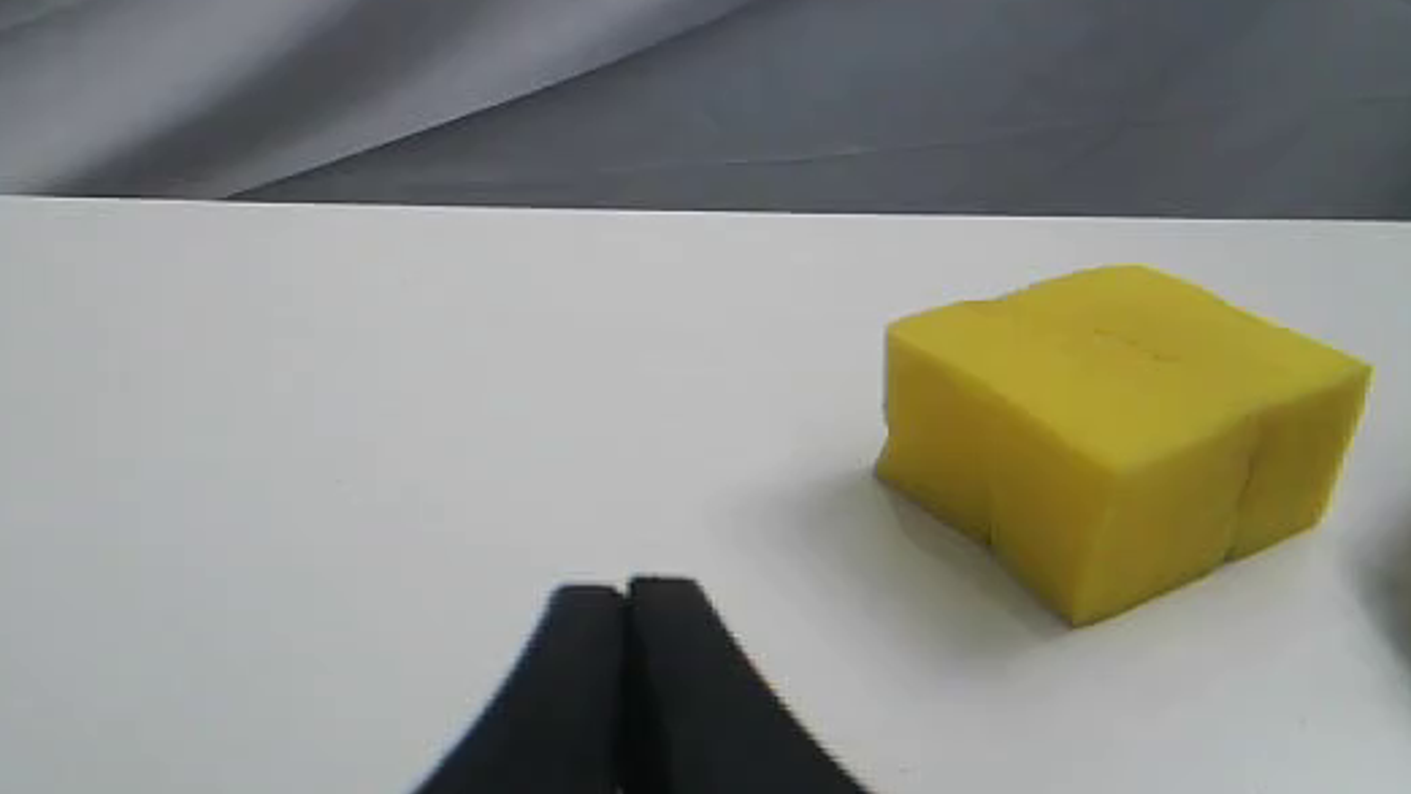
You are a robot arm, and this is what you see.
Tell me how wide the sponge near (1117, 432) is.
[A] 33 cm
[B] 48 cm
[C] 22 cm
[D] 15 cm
D
